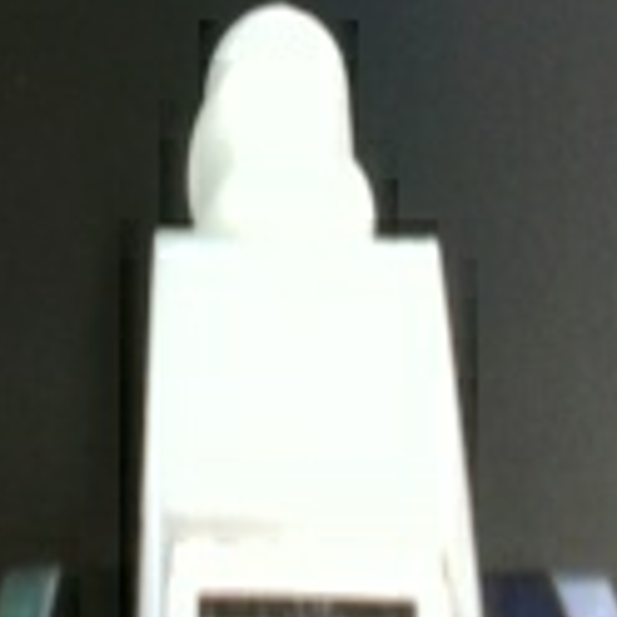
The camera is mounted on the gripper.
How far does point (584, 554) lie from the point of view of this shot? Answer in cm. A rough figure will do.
11 cm
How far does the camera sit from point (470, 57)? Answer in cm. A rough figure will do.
14 cm
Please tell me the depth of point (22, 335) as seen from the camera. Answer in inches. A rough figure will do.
4 in
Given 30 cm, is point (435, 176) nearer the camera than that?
yep
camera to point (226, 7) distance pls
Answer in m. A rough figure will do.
0.13 m
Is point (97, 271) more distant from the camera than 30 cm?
nope
